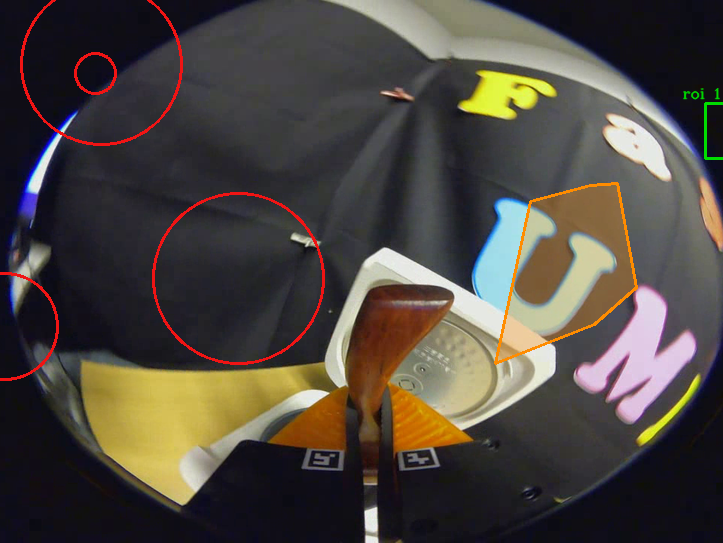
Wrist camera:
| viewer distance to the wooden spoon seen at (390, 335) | 0.09 meters. |
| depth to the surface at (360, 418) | 0.10 meters. |
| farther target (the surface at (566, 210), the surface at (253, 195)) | The surface at (253, 195). |
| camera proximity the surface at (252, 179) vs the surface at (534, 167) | The surface at (534, 167). |
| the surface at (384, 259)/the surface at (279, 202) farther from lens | The surface at (279, 202). |
